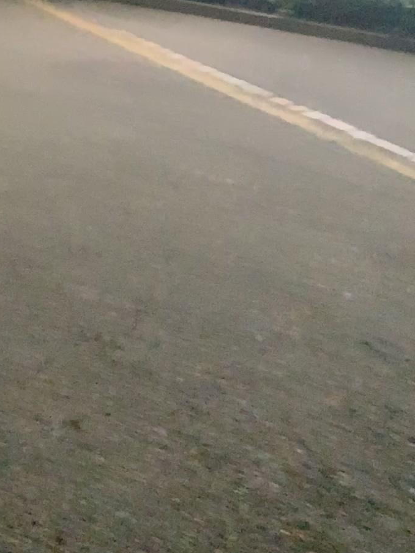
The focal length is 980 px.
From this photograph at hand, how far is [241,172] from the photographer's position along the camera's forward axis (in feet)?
14.9

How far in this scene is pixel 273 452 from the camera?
2548mm

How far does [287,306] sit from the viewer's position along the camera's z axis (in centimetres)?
333

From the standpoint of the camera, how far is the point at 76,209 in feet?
13.3

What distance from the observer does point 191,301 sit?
3.33 metres

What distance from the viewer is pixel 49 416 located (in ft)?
8.73

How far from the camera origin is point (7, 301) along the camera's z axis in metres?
3.28

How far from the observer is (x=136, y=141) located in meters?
4.89

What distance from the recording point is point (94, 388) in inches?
110
